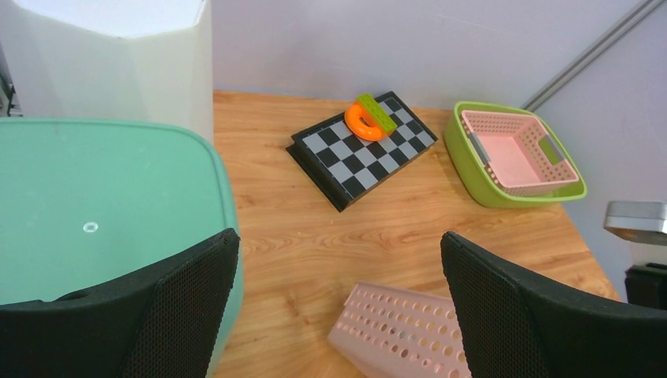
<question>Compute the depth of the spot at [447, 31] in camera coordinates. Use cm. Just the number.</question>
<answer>68.3</answer>
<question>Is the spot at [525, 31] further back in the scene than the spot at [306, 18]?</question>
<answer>yes</answer>
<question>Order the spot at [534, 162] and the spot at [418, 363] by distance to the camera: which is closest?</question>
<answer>spot at [418, 363]</answer>
